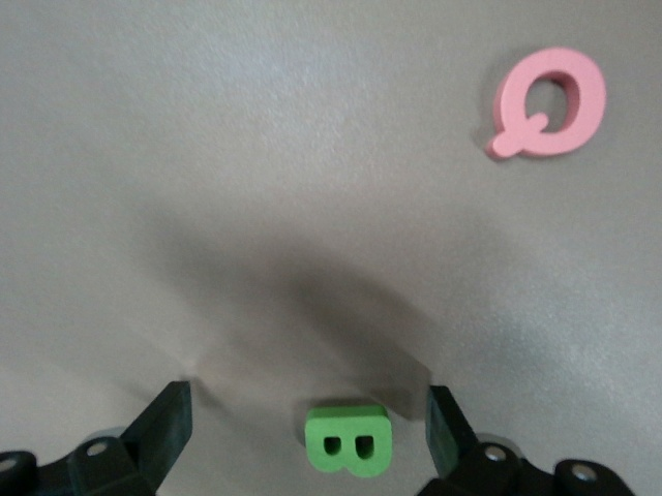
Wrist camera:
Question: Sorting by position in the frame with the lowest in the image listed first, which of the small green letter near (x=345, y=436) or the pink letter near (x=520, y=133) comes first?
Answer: The small green letter.

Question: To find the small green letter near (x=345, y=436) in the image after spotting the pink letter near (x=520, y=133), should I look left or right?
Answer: Left.

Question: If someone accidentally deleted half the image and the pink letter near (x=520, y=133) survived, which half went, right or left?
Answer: Left.

